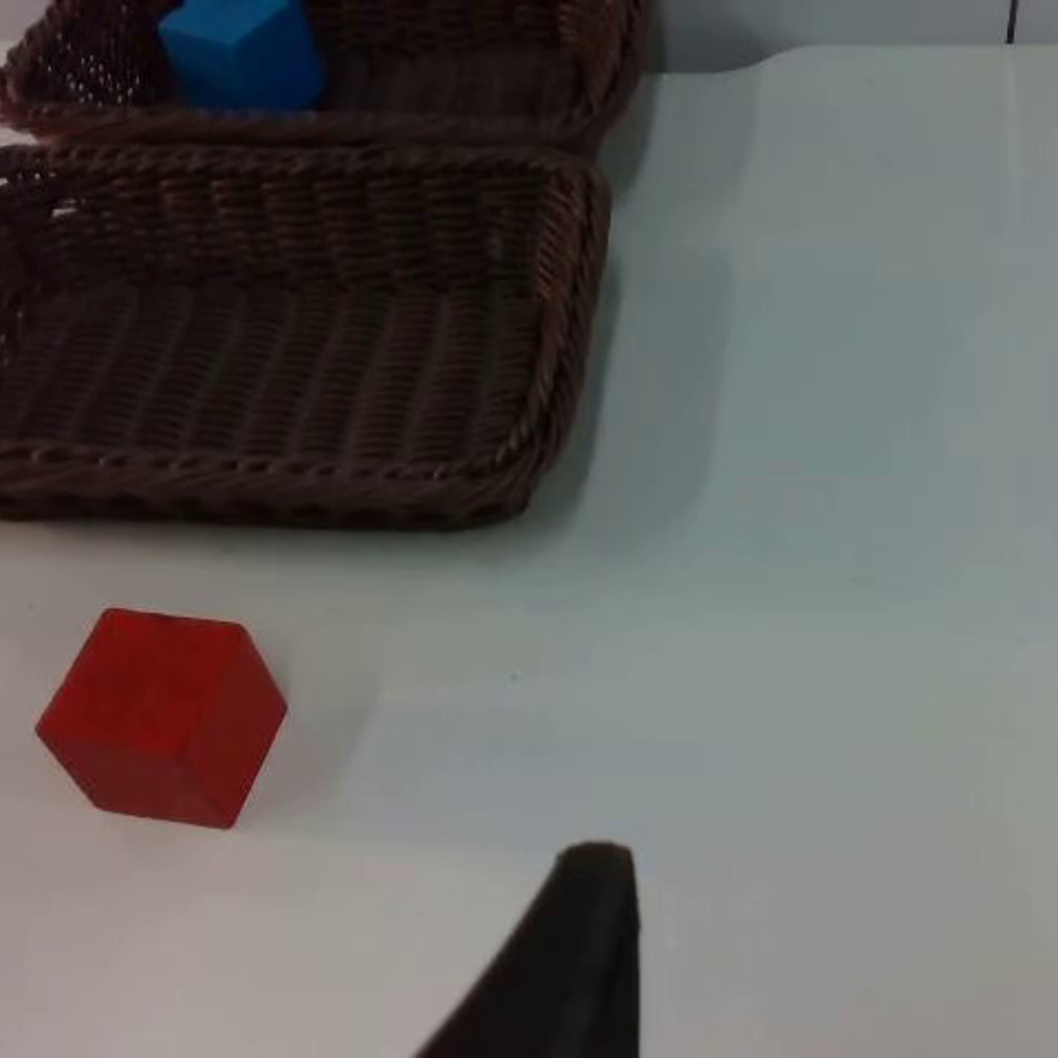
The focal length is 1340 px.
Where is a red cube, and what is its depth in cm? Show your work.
Position in the image: (159, 717)
Edges: (71, 669), (262, 760)
Apparent span = √((262 − 71)² + (760 − 669)²) = 212 px
True span ≈ 6.5 cm
Distance from the camera = focal length × true span ÷ apparent span = 1340 × 6.5 ÷ 212 = 41.1 cm
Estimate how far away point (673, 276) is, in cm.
60.7
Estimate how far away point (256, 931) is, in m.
0.416
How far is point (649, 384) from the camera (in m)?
0.563
